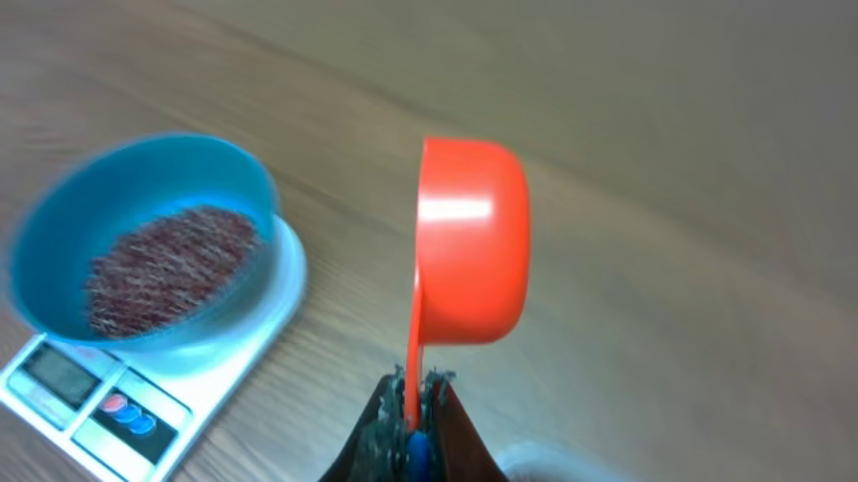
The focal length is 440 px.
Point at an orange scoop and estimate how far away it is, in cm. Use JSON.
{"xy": [472, 260], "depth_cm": 10.9}
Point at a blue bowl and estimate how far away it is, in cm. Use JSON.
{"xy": [168, 173], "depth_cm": 34.9}
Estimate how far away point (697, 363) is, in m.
0.351
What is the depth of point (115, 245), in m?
0.341
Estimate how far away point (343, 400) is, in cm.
32.9
